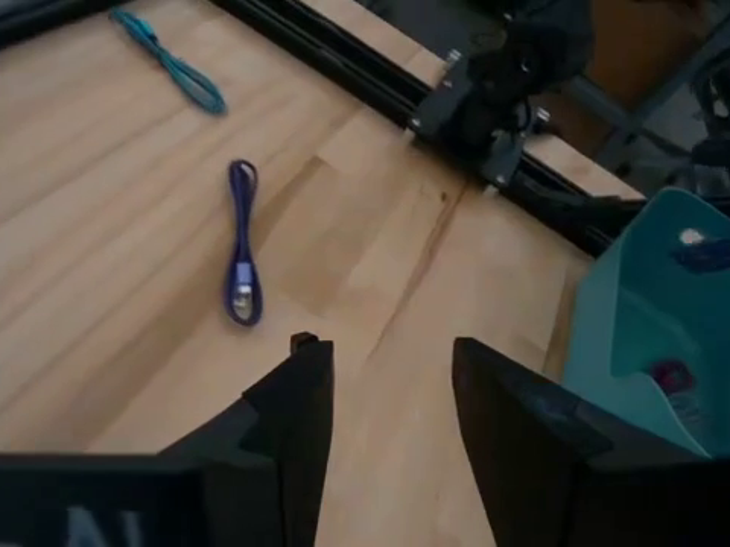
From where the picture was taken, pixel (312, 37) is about 565 mm away.
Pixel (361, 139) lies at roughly 514 mm from the camera.
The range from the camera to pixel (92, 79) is 418 mm.
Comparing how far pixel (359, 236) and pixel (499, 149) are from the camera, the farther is pixel (499, 149).
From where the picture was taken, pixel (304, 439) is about 72 mm away.
